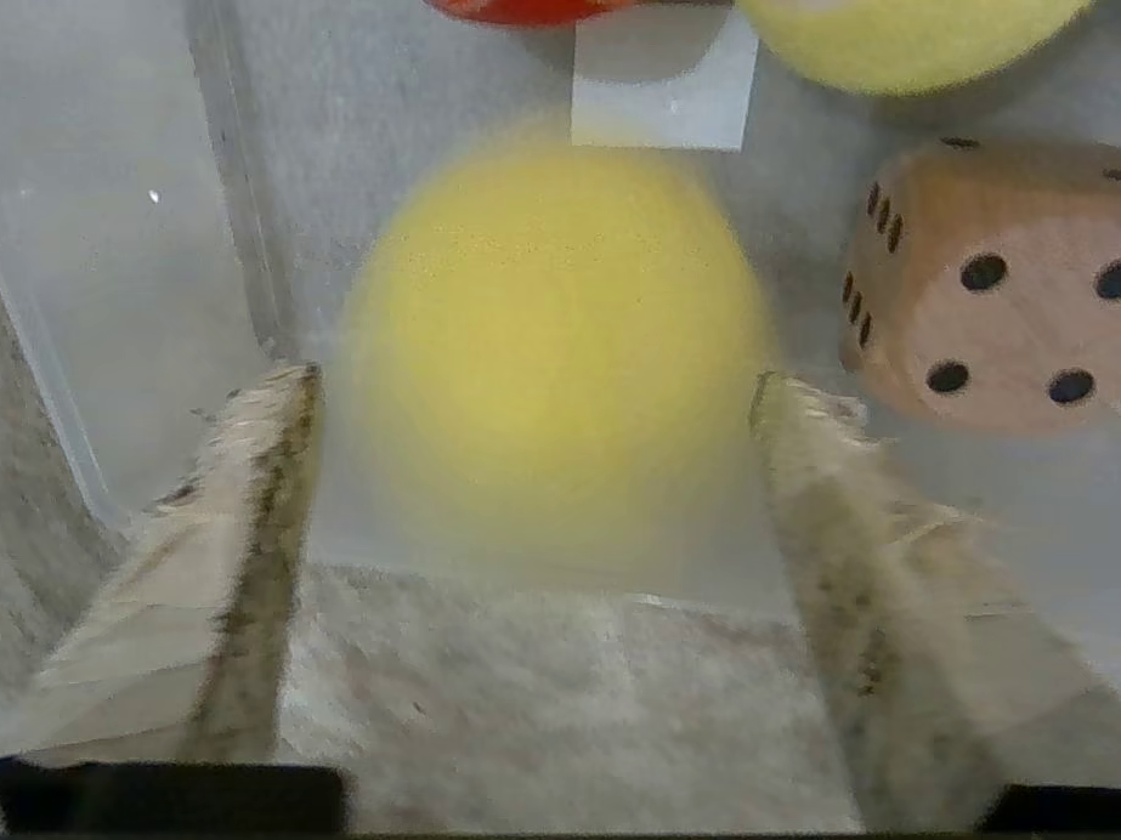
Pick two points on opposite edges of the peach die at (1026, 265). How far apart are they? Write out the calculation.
Actual span ≈ 5.9 cm
Edge pixels: (1010, 433), (1039, 140)
Span in the image = sqrt((1039 - 1010)^2 + (433 - 140)^2) = 294 px
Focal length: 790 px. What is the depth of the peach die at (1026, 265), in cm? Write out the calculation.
Depth = focal length * actual span / span in the image = 790 * 5.9 / 294 = 15.9 cm
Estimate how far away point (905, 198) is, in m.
0.162
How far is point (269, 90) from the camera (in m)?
0.213
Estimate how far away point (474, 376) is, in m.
0.220
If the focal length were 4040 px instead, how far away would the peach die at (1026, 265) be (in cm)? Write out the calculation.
Depth = focal length * actual span / span in the image = 4040 * 5.9 / 294 = 81.1 cm
